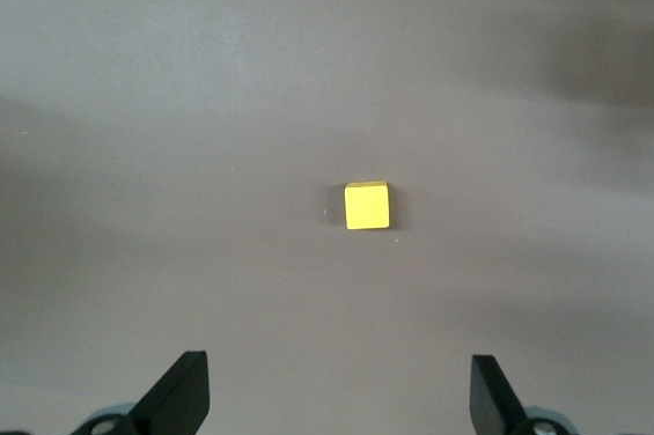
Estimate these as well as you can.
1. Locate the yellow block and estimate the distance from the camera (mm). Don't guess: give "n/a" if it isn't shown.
x=367, y=207, 515 mm
